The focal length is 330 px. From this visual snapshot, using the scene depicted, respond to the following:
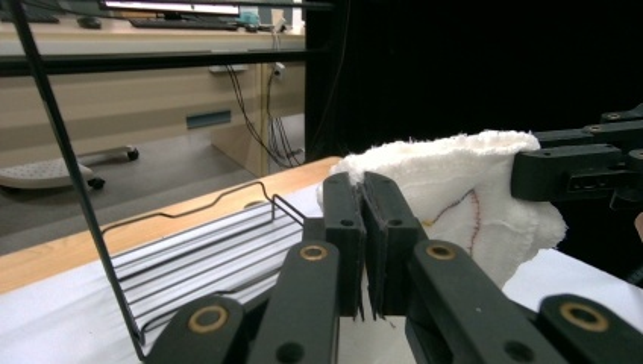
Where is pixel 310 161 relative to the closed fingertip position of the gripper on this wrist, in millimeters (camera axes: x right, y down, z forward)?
(-63, -108, 1558)

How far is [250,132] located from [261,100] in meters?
0.174

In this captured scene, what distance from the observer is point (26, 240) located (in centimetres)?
123.7

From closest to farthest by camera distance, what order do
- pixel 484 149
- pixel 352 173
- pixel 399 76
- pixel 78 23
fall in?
1. pixel 352 173
2. pixel 484 149
3. pixel 78 23
4. pixel 399 76

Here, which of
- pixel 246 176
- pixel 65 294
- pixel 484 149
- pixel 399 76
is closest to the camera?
pixel 484 149

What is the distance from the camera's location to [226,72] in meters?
1.445

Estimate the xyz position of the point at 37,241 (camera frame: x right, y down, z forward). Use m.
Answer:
(-1.076, 0.230, 1.237)

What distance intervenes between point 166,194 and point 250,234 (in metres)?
1.331

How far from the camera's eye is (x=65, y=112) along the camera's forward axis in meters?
1.129

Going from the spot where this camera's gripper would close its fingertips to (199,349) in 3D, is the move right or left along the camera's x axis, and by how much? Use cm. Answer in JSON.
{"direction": "left", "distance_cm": 2.9}

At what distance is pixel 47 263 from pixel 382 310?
0.445 meters

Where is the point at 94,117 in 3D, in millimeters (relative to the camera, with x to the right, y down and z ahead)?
(-825, -234, 1191)

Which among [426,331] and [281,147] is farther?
[281,147]

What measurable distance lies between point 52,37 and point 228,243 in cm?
105.4

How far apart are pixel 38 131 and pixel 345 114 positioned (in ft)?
3.798

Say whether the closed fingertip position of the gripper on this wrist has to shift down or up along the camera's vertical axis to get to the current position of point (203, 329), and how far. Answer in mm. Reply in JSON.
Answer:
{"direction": "down", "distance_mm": 17}

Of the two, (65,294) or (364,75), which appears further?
(364,75)

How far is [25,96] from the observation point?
104.3cm

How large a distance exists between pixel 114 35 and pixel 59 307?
1.094m

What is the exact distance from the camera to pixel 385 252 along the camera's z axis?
3.04 inches

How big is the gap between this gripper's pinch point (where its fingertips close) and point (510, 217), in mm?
86

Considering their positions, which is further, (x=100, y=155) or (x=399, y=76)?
(x=100, y=155)

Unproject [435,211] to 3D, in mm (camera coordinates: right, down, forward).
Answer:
(53, 14, 151)

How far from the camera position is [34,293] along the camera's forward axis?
0.315 m

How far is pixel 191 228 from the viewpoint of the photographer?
0.421 m

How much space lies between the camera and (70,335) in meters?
0.280

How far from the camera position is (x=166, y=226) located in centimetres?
44.9
